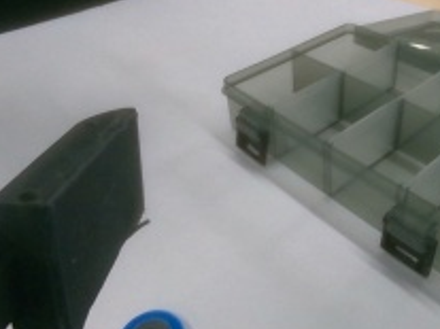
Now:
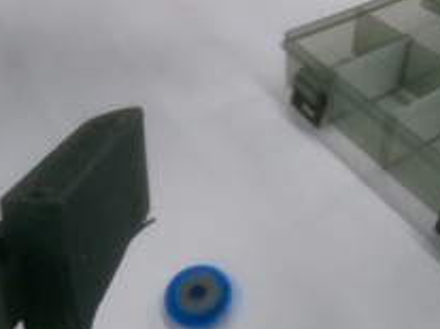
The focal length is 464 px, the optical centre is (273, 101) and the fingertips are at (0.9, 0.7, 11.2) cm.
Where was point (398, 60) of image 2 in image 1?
[334, 93]
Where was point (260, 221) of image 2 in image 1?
[211, 261]
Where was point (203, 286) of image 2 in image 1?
out of view
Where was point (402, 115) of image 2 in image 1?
[337, 141]
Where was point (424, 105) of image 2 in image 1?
[357, 130]
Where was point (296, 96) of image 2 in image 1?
[240, 138]
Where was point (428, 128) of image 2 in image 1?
[367, 153]
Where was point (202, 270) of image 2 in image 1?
[154, 316]
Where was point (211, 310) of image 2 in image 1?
out of view
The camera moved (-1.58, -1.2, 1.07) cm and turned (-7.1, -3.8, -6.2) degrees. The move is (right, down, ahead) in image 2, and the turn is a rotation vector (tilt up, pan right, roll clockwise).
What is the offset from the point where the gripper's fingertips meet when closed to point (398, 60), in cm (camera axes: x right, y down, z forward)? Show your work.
Match in image 1: (334, 93)
Lens distortion: small
Corrected for the turn = (334, 93) rotated by (7.1, 3.8, 6.2) degrees = (370, 43)
Shift in x = 370 - 398 = -28 px
Pixels from centre = 370 - 273 = 97 px
Depth = (focal length · move right - pixels from centre · move ahead) / shift = (464 · (-1.58) - 97 · 1.07) / (-28) = (-733.12 - 103.79) / (-28) = -836.91 / (-28) = 29.9 cm
Right of the camera = (x - centre x) · depth / focal length = (398 - 273) · 29.9 / 464 = 8.1 cm
Down from the camera = (y - centre y) · depth / focal length = (60 - 101) · 29.9 / 464 = -2.6 cm
Offset = (right, down, depth) - fingertips = (8.1, -2.6, 29.9) - (0.9, 0.7, 11.2) = (7.2, -3.3, 18.7) cm
If I closed now, would that point be between the fingertips? no
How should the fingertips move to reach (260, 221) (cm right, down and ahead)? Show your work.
Match in image 1: (211, 261)
Lens distortion: small
Corrected for the turn = (211, 261) rotated by (7.1, 3.8, 6.2) degrees = (230, 193)
Shift in x = 230 - 260 = -30 px
Pixels from centre = 230 - 273 = -43 px
Depth = (focal length · move right - pixels from centre · move ahead) / shift = (464 · (-1.58) - (-43) · 1.07) / (-30) = (-733.12 - (-46.01)) / (-30) = -687.11 / (-30) = 22.9 cm
Right of the camera = (x - centre x) · depth / focal length = (260 - 273) · 22.9 / 464 = -0.6 cm
Down from the camera = (y - centre y) · depth / focal length = (221 - 101) · 22.9 / 464 = 5.9 cm
Offset = (right, down, depth) - fingertips = (-0.6, 5.9, 22.9) - (0.9, 0.7, 11.2) = (-1.5, 5.2, 11.7) cm
If I closed now, would that point be between the fingertips? no
